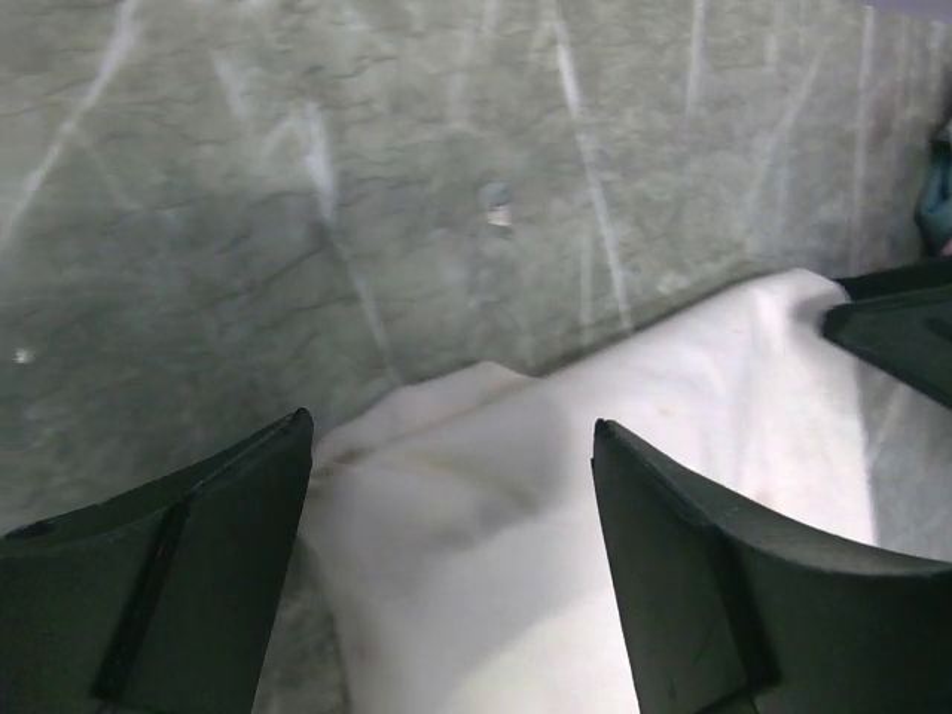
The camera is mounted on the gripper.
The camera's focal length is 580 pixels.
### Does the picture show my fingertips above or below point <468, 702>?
above

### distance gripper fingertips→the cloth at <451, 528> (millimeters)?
30 millimeters

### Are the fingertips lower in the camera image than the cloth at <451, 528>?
no

